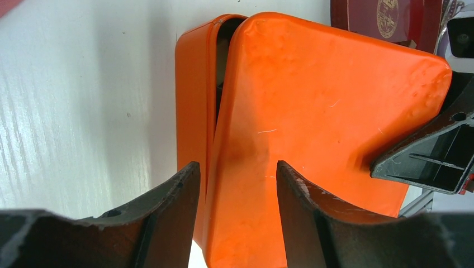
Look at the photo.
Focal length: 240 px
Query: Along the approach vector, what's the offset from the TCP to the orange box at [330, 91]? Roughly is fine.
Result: 41 mm
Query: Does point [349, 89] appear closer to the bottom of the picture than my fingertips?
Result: No
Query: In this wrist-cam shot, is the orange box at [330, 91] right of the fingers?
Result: Yes
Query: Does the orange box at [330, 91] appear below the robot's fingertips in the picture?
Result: No
